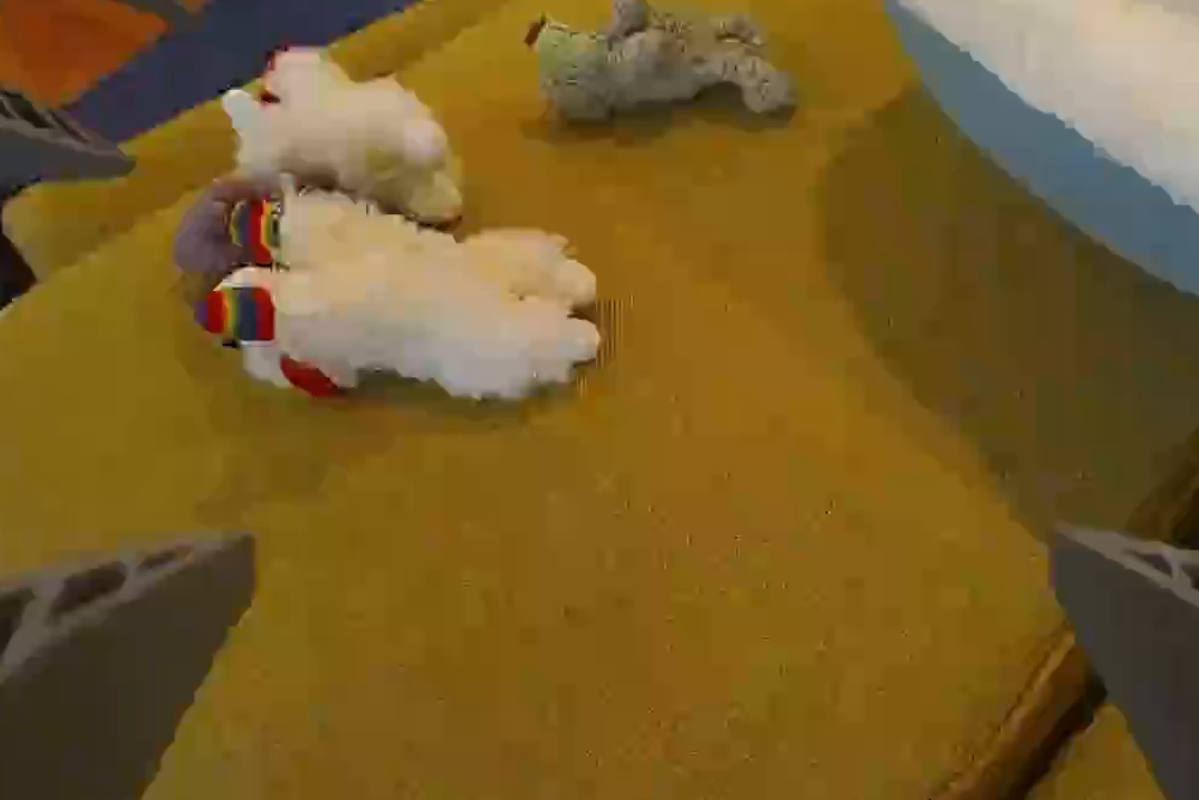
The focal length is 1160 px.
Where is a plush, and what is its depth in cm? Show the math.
Location: (656, 58)
Edges: (538, 61), (763, 50)
Apparent span = √((763 − 538)² + (61 − 50)²) = 225 px
Actual span ≈ 12.0 cm
Depth = focal length × actual span / apparent span = 1160 × 12.0 / 225 = 61.9 cm
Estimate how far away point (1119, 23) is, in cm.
38.4
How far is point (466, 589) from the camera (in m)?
0.419
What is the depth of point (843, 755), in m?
0.362
